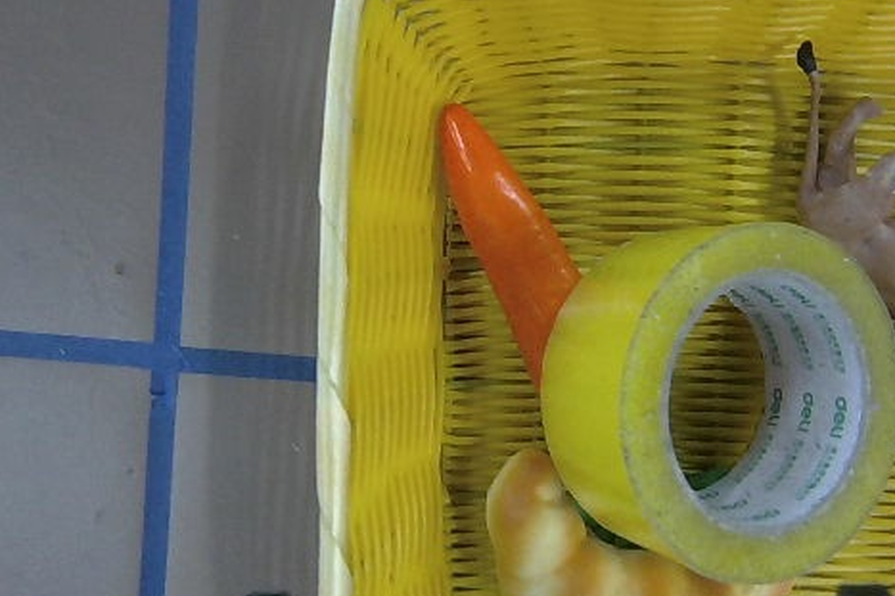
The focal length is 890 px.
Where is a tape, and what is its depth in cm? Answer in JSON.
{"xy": [809, 478], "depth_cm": 29.4}
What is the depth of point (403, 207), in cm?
30.7
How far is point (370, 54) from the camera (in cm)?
27.9
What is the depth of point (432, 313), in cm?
32.8
